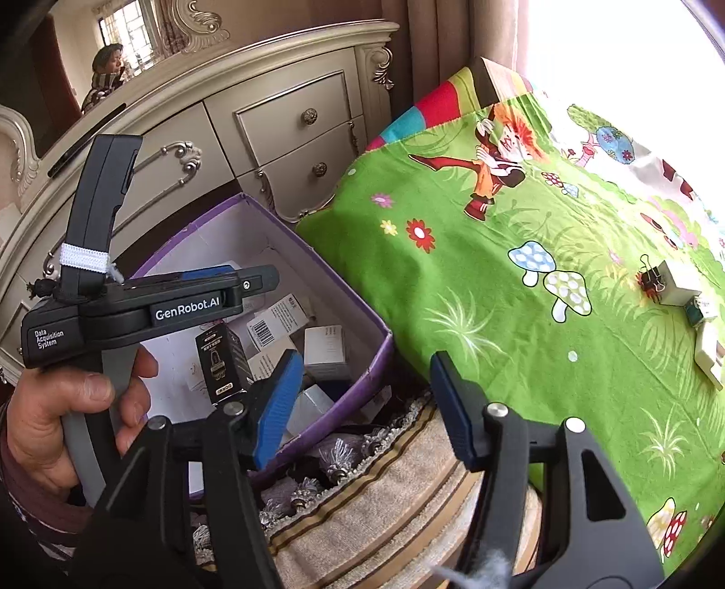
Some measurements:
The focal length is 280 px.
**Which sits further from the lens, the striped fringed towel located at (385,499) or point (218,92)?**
point (218,92)

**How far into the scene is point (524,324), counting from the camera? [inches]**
8

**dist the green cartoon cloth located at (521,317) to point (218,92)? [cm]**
46

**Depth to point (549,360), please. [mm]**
181

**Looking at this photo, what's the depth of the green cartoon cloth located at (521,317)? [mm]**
206

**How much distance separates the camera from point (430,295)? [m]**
0.22

